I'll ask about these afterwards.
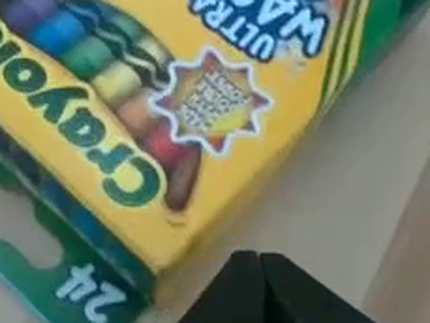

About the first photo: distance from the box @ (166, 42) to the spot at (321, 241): 6 cm
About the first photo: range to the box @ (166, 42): 13 cm
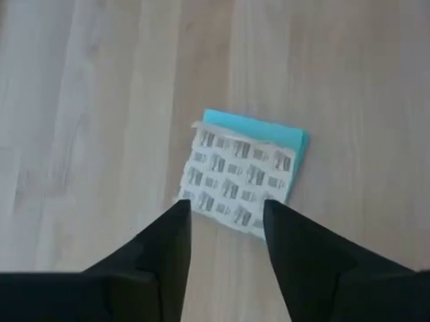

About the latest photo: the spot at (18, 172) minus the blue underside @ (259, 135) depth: 11 cm
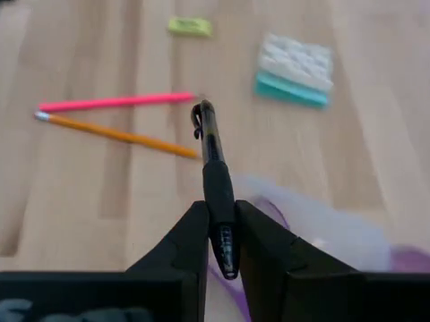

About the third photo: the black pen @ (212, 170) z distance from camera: 11 cm
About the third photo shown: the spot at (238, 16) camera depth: 36 cm
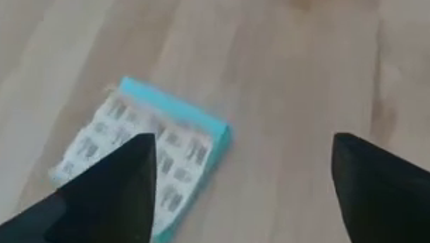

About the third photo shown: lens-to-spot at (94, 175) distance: 27 cm
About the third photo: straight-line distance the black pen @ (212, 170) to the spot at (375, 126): 26 cm
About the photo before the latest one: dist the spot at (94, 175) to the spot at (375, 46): 35 cm
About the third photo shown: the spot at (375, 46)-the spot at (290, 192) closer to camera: the spot at (290, 192)
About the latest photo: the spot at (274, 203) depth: 26 cm
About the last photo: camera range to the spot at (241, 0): 33 cm
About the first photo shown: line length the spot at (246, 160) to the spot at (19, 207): 5 cm
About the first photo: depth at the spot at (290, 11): 14 cm
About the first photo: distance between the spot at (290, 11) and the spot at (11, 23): 6 cm
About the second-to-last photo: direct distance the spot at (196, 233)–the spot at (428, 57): 40 cm
